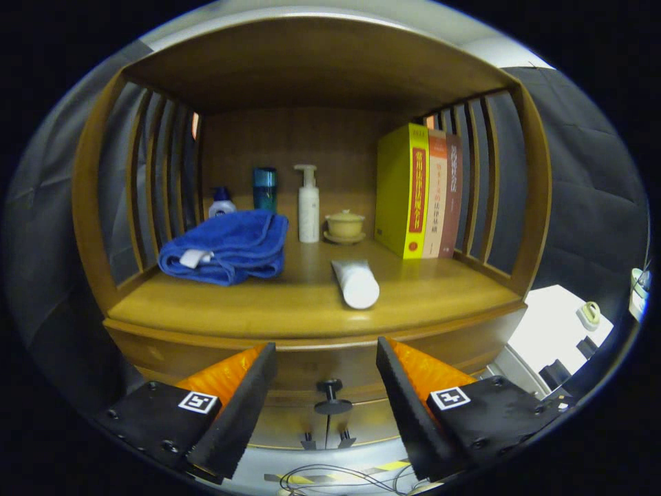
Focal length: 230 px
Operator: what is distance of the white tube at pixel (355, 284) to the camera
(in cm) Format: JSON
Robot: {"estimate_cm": 22.1}
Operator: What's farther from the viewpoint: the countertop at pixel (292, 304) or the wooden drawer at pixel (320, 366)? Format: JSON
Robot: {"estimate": "countertop"}
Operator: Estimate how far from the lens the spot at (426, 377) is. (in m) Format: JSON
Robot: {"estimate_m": 0.085}
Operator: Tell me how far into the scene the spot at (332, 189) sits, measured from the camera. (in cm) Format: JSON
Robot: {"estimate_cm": 50.3}
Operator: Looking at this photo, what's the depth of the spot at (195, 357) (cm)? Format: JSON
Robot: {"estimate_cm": 16.4}
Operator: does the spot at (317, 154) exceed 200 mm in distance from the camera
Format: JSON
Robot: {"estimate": true}
